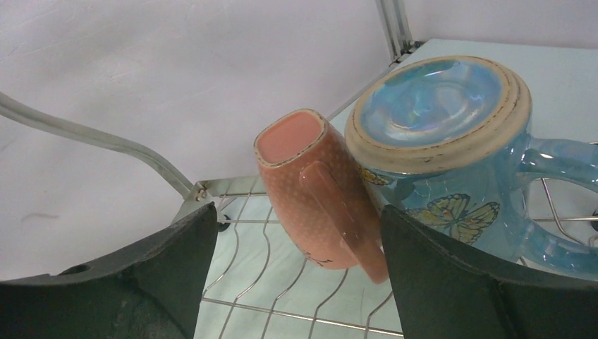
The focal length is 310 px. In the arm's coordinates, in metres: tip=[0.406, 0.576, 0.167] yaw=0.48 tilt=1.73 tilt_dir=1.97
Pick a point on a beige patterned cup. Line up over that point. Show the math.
Beige patterned cup: pixel (324, 210)
Where the gripper would land: (364, 299)
Gap right in the picture ≈ 0.004 m
Gap up in the picture ≈ 0.017 m
Picture right, in the arm's axes = (cos(yaw), sin(yaw)) = (cos(0.48), sin(0.48)) = (0.887, 0.462)
Picture up, in the arm's axes = (-sin(yaw), cos(yaw)) = (-0.462, 0.887)
Move = gap right × picture right + gap up × picture up = 0.004 × (0.887, 0.462) + 0.017 × (-0.462, 0.887) = (-0.004, 0.017) m
Goal = tip + move = (0.406, 0.576) + (-0.004, 0.017) = (0.402, 0.593) m
Distance to move = √((-0.004)² + 0.017²) = 0.017 m
Lined up already (within 0.02 m)? 0.017 < 0.02, so yes
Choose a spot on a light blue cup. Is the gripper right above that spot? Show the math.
Light blue cup: pixel (451, 158)
Where the gripper would land: (364, 299)
Gap right in the picture ≈ 0.071 m
Gap up in the picture ≈ -0.007 m (as if seen from straight overhead; perspective puts the point's pixel above the landing spot)
Picture right, in the arm's axes = (cos(yaw), sin(yaw)) = (cos(0.48), sin(0.48)) = (0.887, 0.462)
Picture up, in the arm's axes = (-sin(yaw), cos(yaw)) = (-0.462, 0.887)
Move = gap right × picture right + gap up × picture up = 0.071 × (0.887, 0.462) + (-0.007) × (-0.462, 0.887) = (0.066, 0.027) m
Goal = tip + move = (0.406, 0.576) + (0.066, 0.027) = (0.472, 0.603) m
Distance to move = √(0.066² + 0.027²) = 0.071 m
Lined up (within 0.02 m)? 0.071 ≥ 0.02, so no
